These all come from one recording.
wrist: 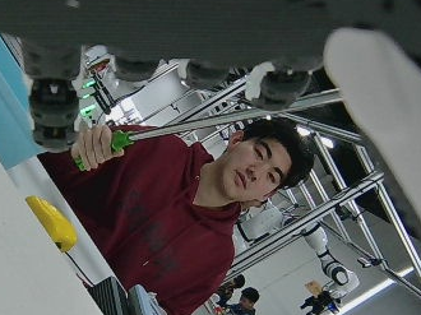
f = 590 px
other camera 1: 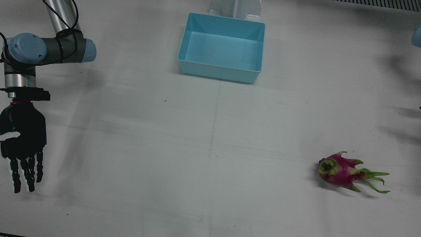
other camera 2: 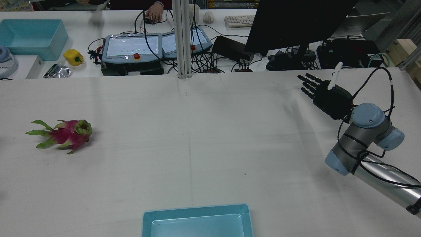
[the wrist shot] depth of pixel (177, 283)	1477 millimeters
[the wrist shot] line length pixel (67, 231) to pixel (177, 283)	707 millimeters
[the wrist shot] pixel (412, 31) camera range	76 millimeters
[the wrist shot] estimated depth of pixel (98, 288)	935 millimeters
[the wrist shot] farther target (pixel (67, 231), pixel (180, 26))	pixel (67, 231)
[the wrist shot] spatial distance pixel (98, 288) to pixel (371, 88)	904 millimeters
